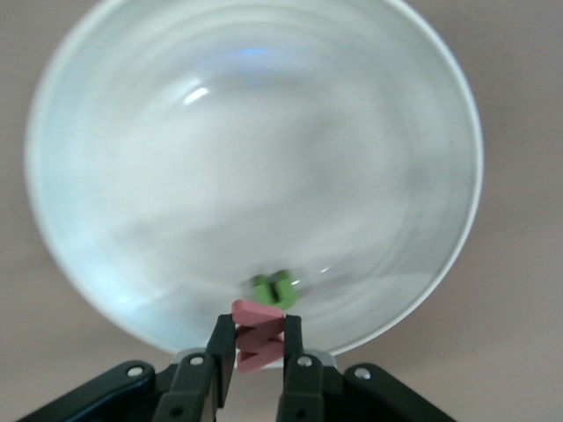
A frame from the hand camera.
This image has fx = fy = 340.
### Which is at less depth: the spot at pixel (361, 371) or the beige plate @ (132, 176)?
The spot at pixel (361, 371).

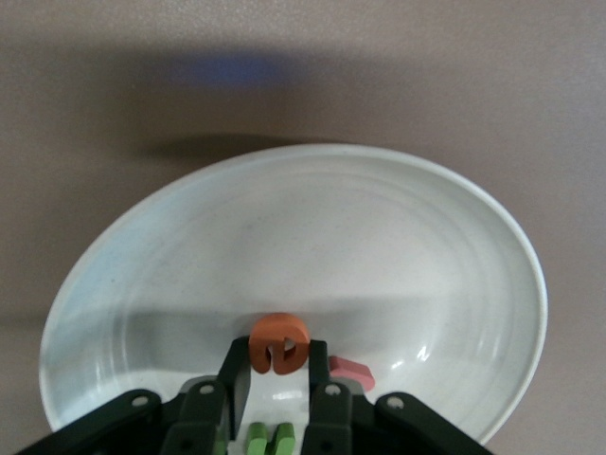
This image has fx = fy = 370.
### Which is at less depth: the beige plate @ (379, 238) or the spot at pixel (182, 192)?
The spot at pixel (182, 192).

